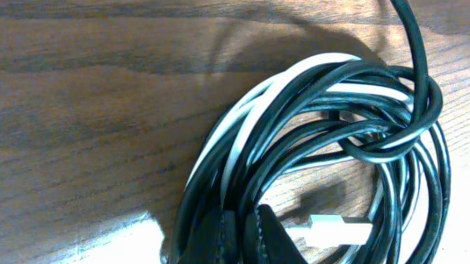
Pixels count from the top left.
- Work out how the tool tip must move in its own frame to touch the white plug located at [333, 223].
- Right by 42 millimetres, down by 21 millimetres, forward by 19 millimetres
